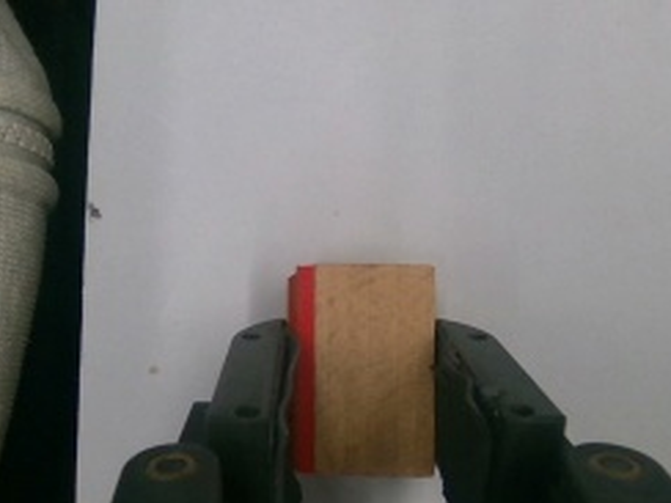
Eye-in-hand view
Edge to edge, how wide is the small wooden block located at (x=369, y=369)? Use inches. 0.8 in
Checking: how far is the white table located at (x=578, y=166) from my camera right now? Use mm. 118 mm
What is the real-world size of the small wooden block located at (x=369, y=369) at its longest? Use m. 0.029 m
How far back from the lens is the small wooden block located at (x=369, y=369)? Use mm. 83 mm
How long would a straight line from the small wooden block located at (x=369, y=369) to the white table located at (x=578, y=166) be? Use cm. 6.9 cm
